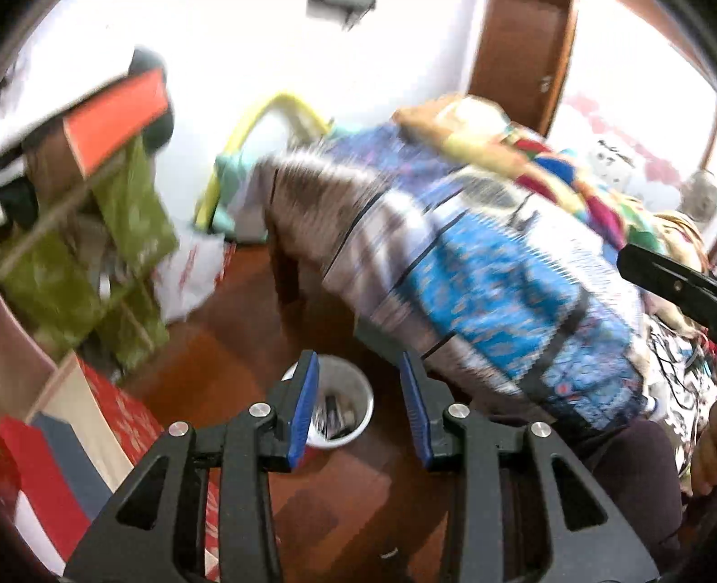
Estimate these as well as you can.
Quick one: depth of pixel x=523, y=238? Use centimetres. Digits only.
43.4

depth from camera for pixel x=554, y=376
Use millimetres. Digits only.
349

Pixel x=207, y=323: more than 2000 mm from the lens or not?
Nope

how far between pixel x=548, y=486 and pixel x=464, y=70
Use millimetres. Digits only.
3347

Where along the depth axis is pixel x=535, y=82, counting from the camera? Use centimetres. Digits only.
170.6

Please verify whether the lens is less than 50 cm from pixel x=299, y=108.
Nope

